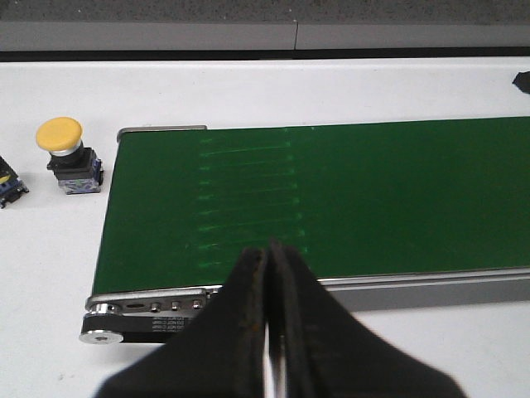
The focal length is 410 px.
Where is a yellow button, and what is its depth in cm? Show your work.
Position in the image: (60, 134)
Edges: (36, 133), (81, 133)
Span in the image = 81 - 36 = 45 px
Actual span ≈ 3.7 cm
Distance = focal length * actual span / span in the image = 410 * 3.7 / 45 = 33.7 cm
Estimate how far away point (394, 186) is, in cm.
33.9
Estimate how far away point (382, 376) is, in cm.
6.0
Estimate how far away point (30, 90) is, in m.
0.493
